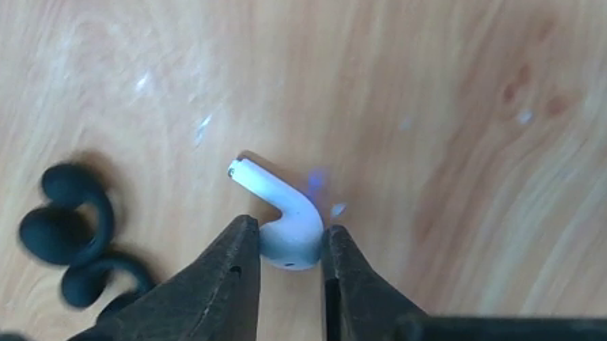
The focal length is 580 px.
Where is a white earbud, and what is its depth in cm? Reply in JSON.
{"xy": [288, 234], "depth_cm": 15.0}
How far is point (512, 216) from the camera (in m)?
0.146
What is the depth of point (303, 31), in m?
0.136
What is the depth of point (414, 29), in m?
0.133
